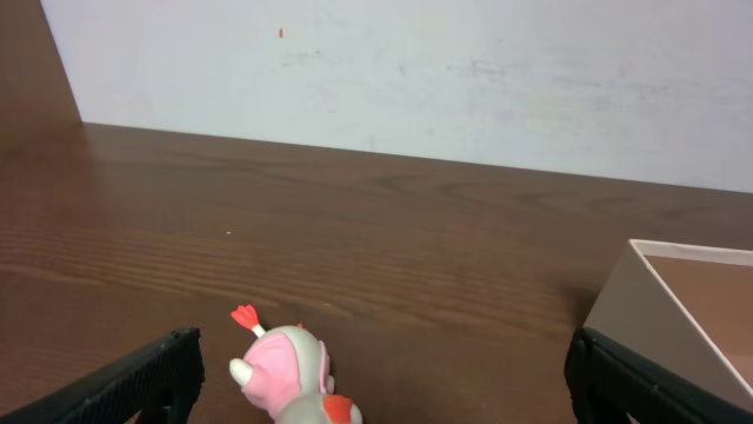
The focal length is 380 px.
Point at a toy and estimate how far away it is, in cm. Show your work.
Location: (280, 372)
Edges: (244, 394), (326, 351)
Apparent size = sqrt((326 - 244)**2 + (394 - 351)**2) = 93 px
Actual size ~ 5.3 cm
Depth = focal length * actual size / apparent size = 380 * 5.3 / 93 = 21.7 cm
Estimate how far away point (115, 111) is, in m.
0.616
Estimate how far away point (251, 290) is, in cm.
33.8
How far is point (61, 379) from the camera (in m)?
0.253
